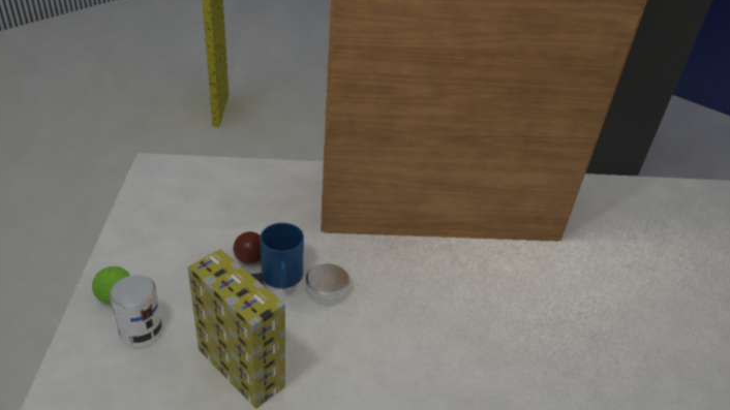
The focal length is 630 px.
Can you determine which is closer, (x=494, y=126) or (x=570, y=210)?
(x=494, y=126)

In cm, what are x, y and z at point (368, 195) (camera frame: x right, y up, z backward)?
(0.7, 1.9, -130.9)

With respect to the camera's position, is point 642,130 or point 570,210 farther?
point 642,130

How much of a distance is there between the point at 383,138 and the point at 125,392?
635mm

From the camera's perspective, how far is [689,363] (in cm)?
117.1

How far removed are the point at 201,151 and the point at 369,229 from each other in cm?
152.7

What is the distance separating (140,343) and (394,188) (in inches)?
22.18

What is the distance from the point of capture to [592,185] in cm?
158.5

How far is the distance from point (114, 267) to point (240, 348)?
34.6 centimetres

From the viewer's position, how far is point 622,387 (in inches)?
43.95

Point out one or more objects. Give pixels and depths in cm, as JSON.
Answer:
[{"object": "can", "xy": [137, 310], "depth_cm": 104.0}, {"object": "mug", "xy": [281, 262], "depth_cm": 116.9}, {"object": "box", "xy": [239, 326], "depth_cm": 93.1}]

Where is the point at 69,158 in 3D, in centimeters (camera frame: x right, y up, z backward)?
(-121.0, 19.1, -258.0)

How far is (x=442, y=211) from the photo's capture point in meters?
1.34

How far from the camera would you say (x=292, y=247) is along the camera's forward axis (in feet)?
4.16

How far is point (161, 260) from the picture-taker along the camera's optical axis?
49.88 inches

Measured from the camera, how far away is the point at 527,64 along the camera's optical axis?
1.13 metres

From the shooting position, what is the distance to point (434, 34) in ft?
3.58
